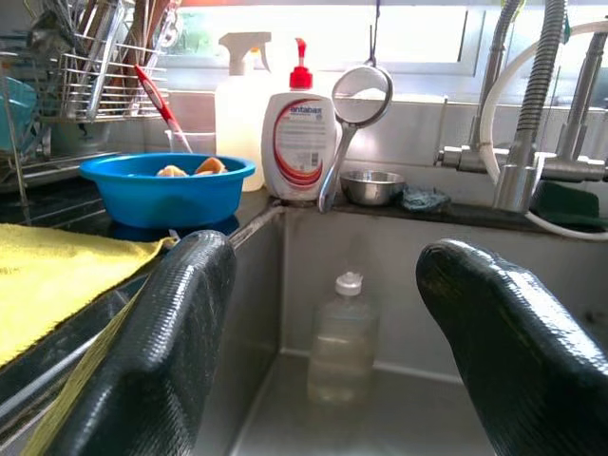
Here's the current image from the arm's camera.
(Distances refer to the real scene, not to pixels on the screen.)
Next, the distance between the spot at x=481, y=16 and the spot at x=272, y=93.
Around 306 mm.
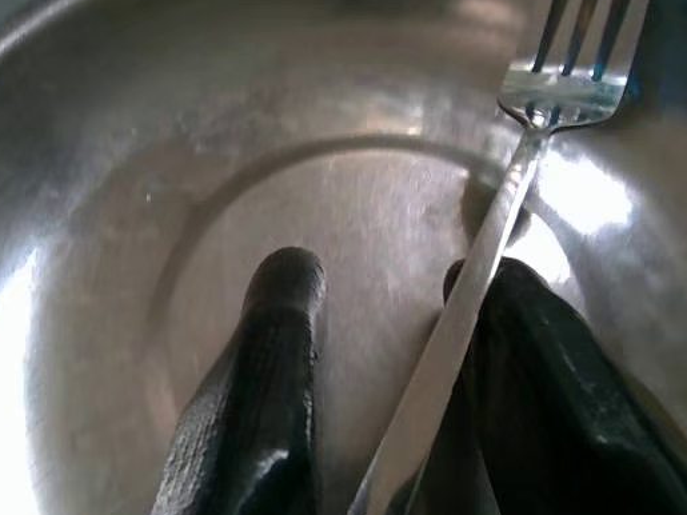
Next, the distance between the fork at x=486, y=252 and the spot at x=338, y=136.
Around 54 mm.
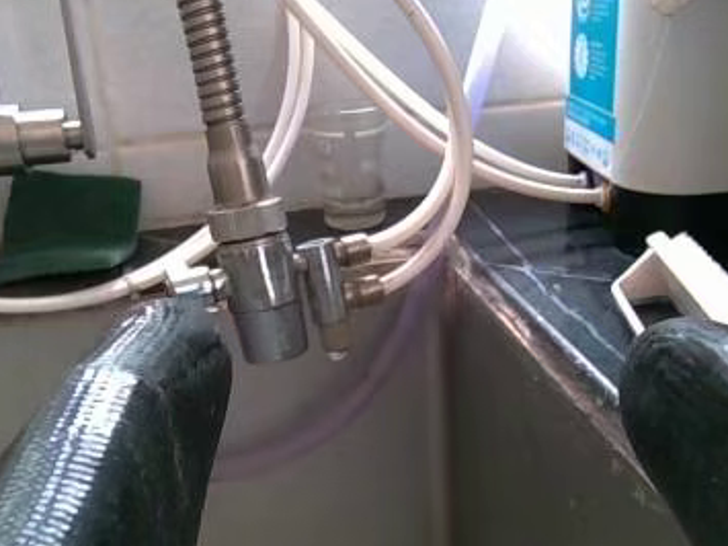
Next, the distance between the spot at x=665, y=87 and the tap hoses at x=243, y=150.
Around 169 mm.
